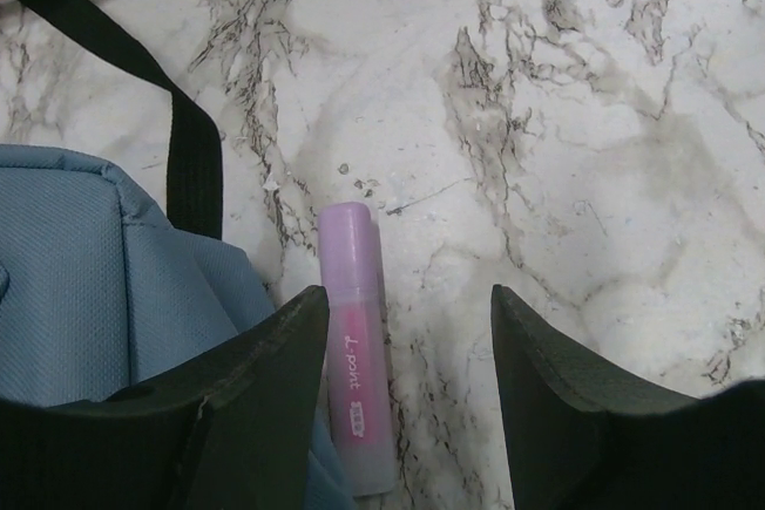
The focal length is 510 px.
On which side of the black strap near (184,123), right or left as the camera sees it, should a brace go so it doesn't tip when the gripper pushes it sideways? left
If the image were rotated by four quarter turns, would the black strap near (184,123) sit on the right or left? left
